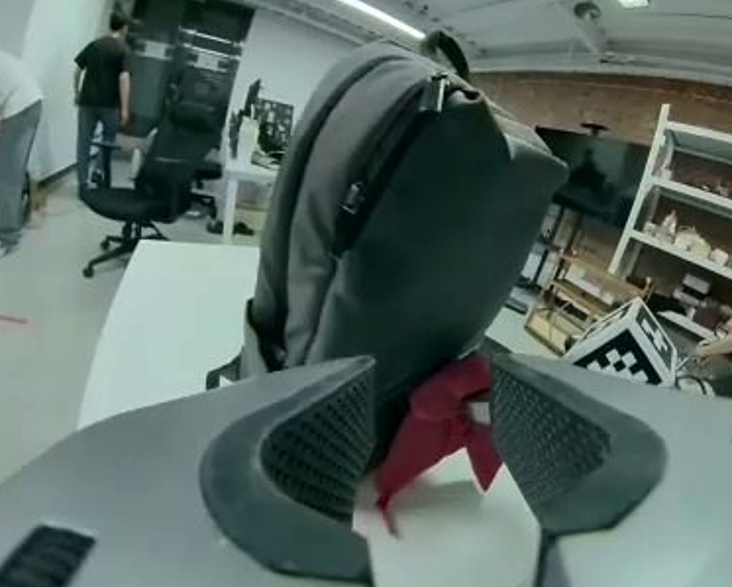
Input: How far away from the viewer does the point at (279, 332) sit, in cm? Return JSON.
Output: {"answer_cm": 25.8}
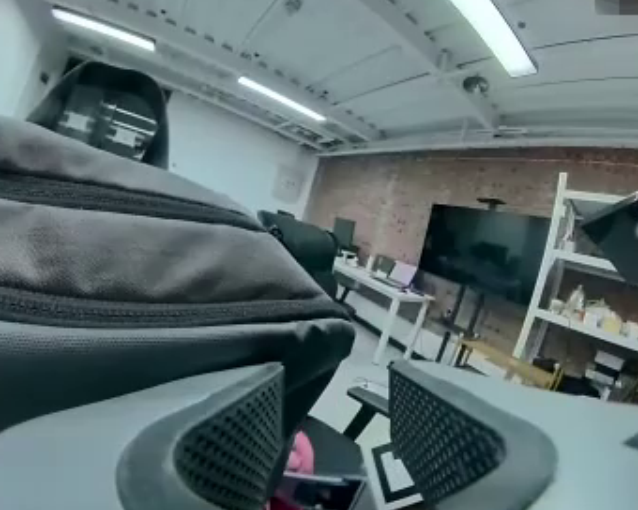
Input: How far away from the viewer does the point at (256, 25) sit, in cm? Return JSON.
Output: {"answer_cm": 234.1}
